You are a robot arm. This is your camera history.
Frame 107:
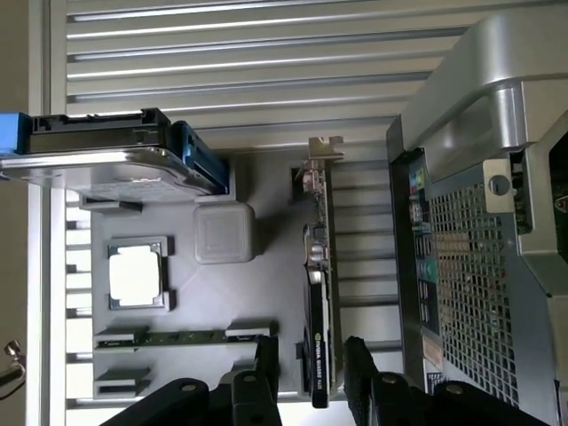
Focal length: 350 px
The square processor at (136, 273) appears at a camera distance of 29.4cm.
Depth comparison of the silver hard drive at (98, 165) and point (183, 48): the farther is point (183, 48).
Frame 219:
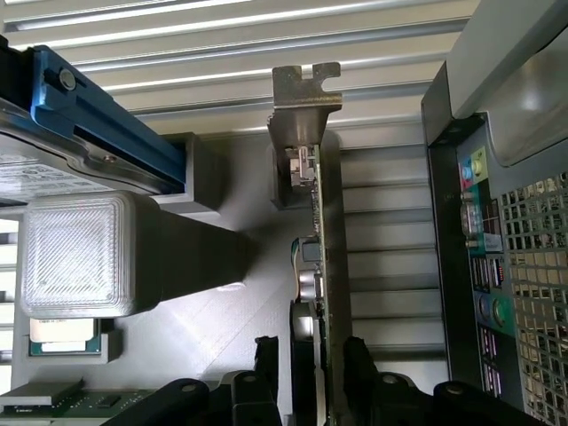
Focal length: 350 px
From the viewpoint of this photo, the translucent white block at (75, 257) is 7.8cm away.
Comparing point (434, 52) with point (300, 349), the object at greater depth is point (434, 52).
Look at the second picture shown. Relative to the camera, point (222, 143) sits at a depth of 22.8cm.
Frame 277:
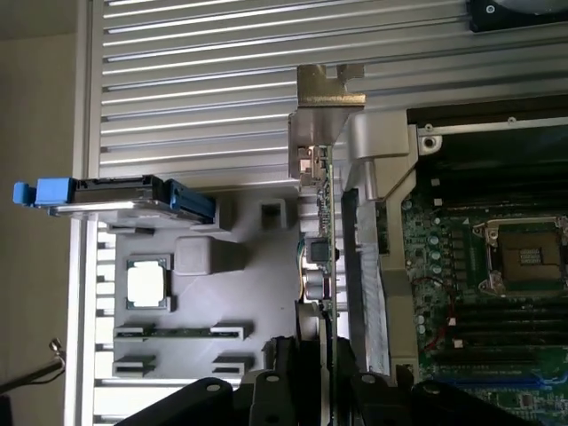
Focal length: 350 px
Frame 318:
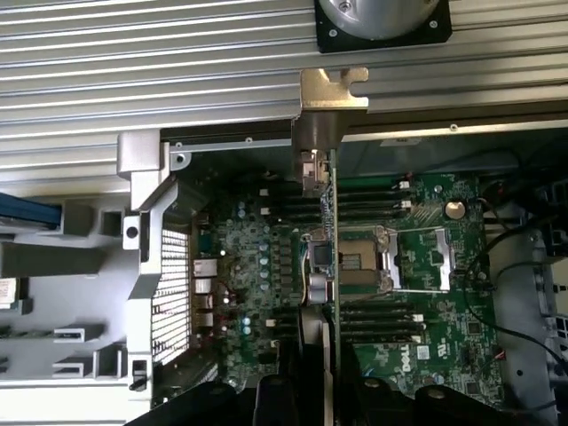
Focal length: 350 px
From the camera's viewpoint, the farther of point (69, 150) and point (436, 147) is point (69, 150).
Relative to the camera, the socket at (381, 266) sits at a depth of 36.4cm.
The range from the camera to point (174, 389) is 26.2cm.
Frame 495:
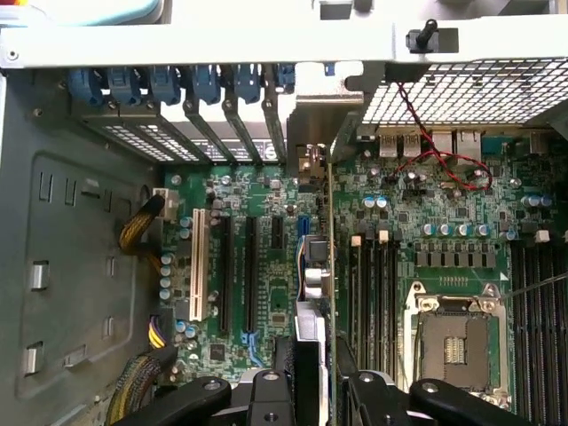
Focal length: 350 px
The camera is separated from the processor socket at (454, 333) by 26.4cm.
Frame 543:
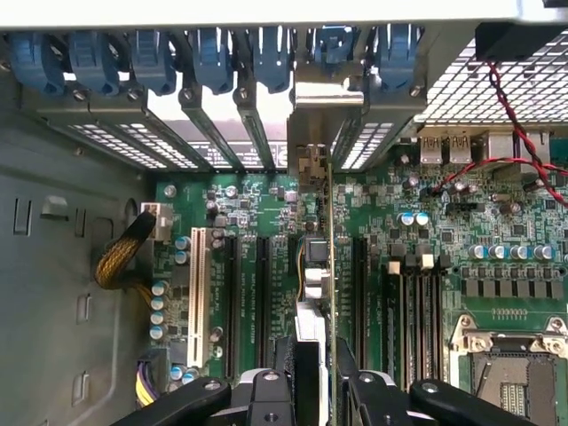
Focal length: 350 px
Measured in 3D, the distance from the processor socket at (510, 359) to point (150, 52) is 25.6cm.
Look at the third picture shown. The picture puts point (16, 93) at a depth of 145.6cm.
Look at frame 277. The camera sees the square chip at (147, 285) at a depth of 38.8cm.
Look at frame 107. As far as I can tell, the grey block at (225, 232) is 16.8cm from the camera.
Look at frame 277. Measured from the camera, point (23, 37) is 149.9cm away.
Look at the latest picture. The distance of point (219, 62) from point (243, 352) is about 17.8cm.
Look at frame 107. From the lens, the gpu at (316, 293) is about 22.8cm away.
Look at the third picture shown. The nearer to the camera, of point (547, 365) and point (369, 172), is point (369, 172).
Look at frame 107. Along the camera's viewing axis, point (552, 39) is 14.2cm out.
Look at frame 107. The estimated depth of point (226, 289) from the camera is 30.6cm.
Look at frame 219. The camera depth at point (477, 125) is 16.3cm.
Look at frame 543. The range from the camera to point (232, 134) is 16.3cm.
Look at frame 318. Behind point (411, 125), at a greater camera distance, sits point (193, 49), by 20.9cm.
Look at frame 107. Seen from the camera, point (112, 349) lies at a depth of 27.6cm.
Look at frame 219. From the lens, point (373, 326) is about 20.7cm away.
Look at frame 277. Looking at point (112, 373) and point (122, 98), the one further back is point (122, 98).
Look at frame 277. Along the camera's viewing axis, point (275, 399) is 9.1cm out.
